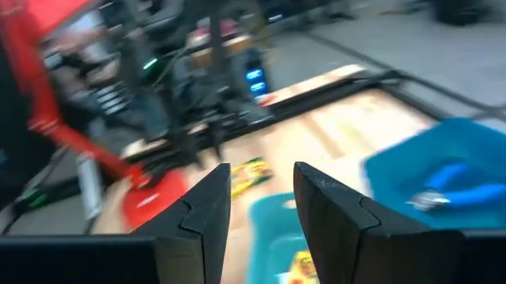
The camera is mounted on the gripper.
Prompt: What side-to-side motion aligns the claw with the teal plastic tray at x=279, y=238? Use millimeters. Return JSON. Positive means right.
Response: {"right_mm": 45}

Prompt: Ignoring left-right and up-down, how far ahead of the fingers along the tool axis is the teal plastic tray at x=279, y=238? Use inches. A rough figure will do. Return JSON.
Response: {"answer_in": 9}

